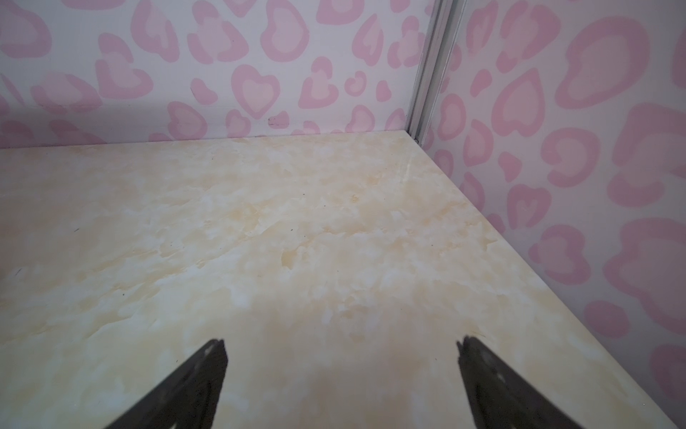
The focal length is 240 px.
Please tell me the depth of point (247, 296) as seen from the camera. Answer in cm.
approx. 20.2 cm
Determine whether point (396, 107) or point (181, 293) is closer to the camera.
point (181, 293)
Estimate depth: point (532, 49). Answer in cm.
approx. 28.1 cm
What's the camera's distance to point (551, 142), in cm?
approx. 27.4 cm
